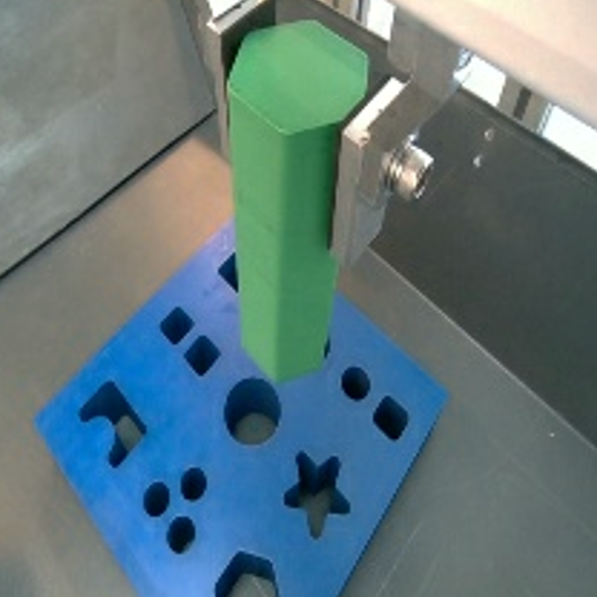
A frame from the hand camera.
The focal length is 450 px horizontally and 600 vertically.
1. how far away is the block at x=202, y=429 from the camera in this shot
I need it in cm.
Along the camera's viewing axis, the block at x=202, y=429 is 33.6 cm out.
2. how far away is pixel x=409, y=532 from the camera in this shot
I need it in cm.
Along the camera's viewing axis, pixel x=409, y=532 is 35.9 cm out.
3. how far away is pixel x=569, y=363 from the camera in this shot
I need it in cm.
Along the camera's viewing axis, pixel x=569, y=363 is 38.0 cm out.
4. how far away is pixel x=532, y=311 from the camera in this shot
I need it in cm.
Along the camera's viewing axis, pixel x=532, y=311 is 38.3 cm out.
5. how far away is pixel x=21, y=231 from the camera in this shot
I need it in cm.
Along the camera's viewing axis, pixel x=21, y=231 is 45.7 cm out.
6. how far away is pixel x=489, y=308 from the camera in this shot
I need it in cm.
Along the camera's viewing axis, pixel x=489, y=308 is 41.2 cm out.
